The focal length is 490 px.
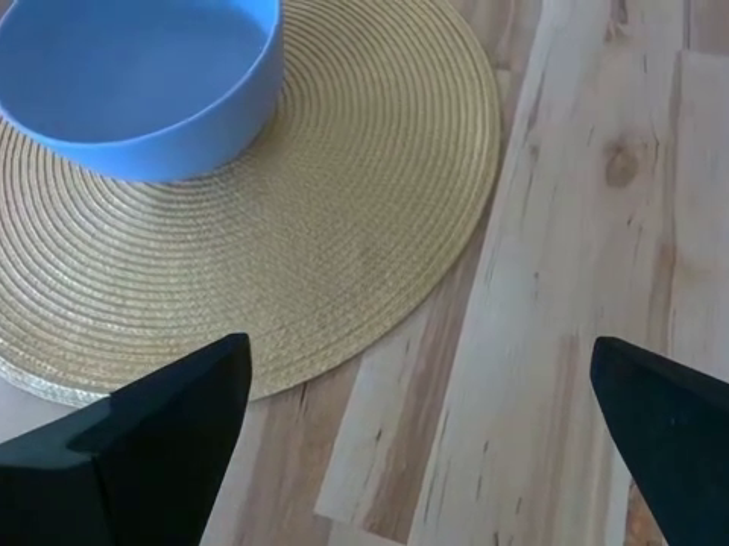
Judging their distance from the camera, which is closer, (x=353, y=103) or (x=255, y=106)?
(x=255, y=106)

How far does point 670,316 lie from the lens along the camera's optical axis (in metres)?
0.25

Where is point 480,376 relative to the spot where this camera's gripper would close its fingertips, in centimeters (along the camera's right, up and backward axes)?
(4.3, -3.1, -13.3)

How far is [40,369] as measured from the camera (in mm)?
263

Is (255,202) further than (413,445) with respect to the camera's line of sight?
Yes

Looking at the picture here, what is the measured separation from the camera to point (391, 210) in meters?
0.28

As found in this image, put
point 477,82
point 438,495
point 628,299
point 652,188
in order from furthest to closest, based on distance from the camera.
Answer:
point 477,82 > point 652,188 > point 628,299 > point 438,495

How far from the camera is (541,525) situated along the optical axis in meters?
0.21

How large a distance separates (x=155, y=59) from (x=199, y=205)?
103mm

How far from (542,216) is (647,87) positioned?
12.4 centimetres

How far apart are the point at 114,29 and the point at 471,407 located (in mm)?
301

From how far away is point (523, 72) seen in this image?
32.3 centimetres

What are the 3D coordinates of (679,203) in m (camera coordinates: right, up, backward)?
(0.180, 0.040, -0.272)

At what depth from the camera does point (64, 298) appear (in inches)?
11.03

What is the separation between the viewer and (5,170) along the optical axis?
323 mm

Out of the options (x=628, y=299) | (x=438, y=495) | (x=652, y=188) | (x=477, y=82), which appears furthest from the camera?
(x=477, y=82)

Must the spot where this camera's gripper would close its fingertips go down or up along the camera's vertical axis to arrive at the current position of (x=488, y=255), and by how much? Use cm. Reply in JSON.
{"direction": "up", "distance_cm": 3.0}

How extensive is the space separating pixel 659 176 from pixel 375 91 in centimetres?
18.3

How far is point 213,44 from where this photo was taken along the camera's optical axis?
316 millimetres

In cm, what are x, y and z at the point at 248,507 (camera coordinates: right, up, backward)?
(-5.3, -10.8, -22.6)

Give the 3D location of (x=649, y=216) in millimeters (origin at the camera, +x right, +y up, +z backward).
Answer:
(161, 32, -270)

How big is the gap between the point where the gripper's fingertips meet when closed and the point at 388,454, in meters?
0.14

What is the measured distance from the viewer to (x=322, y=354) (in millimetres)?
253

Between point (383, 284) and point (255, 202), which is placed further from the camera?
point (255, 202)

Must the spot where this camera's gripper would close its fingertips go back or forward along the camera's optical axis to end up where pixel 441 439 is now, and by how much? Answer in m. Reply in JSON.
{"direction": "forward", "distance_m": 0.123}

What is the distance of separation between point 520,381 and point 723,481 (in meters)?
0.17

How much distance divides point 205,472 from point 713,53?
393 millimetres
